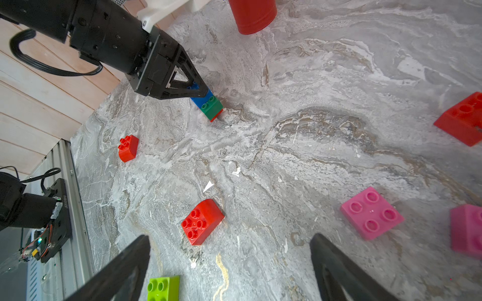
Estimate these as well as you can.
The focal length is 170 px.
1. Could you tell me the width of the pink brick at [372, 215]? Report lengths in cm. Round it. Digits only.
3
2. Which is closer: the lime green brick at [163, 287], the pink brick at [372, 215]?
pink brick
